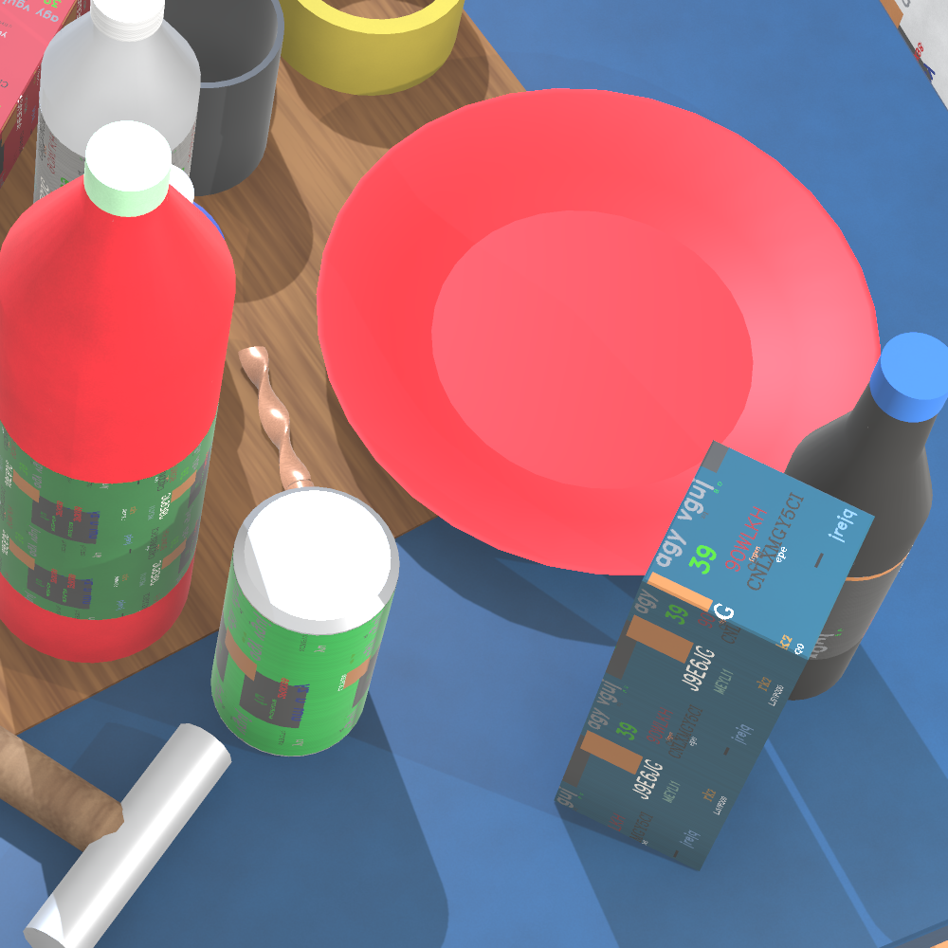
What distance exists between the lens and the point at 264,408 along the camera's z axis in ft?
4.90

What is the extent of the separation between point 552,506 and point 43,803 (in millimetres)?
267

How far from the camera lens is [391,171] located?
61.03 inches

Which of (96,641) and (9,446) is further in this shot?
(96,641)

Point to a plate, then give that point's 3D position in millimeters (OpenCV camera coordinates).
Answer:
(584, 318), at (50, -71, 1548)

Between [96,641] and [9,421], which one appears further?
[96,641]

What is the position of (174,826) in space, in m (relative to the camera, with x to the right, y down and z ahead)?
(-0.122, 0.143, 1.381)

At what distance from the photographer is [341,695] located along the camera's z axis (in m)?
1.38

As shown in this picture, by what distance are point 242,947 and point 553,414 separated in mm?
290

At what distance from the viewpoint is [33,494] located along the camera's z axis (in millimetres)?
1321

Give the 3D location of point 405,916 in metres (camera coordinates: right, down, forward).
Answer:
(-0.028, 0.182, 1.398)

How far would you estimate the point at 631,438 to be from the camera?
152.0cm

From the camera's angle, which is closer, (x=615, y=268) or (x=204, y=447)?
(x=204, y=447)

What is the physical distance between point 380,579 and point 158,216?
202 mm

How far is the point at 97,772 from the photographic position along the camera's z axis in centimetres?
141.0

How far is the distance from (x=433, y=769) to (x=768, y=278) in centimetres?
29.6

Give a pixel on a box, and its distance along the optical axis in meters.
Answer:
(710, 653), 1.281 meters

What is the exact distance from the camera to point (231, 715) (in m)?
1.41

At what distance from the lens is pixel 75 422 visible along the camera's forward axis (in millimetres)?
1261
